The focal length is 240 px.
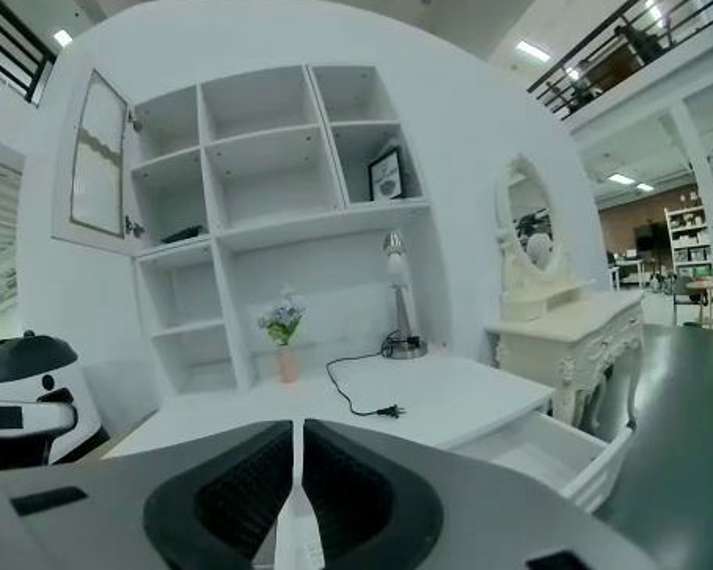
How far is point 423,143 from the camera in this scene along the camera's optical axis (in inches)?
42.86

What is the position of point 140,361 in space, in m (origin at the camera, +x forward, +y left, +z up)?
(0.707, 0.901, -0.322)

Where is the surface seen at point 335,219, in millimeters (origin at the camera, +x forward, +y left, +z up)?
(744, 62, 209)

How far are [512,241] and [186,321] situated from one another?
1.547 metres

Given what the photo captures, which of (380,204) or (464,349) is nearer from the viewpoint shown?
(380,204)

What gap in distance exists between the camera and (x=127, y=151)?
0.525 metres

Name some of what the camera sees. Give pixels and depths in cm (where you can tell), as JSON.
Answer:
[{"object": "lamp", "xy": [396, 305]}, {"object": "dressing table", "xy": [567, 328]}, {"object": "open drawer", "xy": [591, 460]}, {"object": "flower pot", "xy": [286, 357], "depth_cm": 73.1}]

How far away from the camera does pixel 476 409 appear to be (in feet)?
1.446

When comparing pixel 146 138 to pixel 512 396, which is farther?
pixel 146 138

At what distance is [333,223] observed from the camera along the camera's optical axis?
2.586 ft

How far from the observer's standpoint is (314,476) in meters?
0.086

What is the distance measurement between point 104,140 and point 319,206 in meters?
0.792

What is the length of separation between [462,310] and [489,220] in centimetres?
47.4

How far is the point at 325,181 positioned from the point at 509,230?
0.954 metres

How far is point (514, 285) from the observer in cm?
116.2

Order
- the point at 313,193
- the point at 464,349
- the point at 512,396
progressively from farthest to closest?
the point at 464,349
the point at 313,193
the point at 512,396

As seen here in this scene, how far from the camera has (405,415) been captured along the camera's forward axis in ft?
1.517

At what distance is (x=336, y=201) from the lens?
28.64 inches
